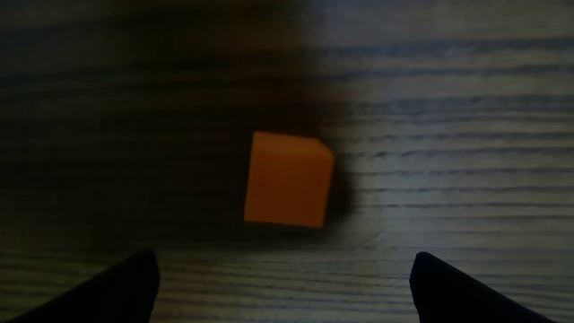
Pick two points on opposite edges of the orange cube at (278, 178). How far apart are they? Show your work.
Real size ≈ 2.5 cm
Opposite edges: (249, 175), (329, 185)
Apparent size = √((329 - 249)² + (185 - 175)²) = 81 px
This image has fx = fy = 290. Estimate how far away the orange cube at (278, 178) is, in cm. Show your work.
Distance from the camera = focal length · real size / apparent size = 290 · 2.5 / 81 = 9.0 cm
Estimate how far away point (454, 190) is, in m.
0.124
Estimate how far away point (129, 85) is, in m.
0.105
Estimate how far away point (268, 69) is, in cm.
10.7
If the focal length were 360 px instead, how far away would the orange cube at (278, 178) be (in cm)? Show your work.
Distance from the camera = focal length · real size / apparent size = 360 · 2.5 / 81 = 11.1 cm
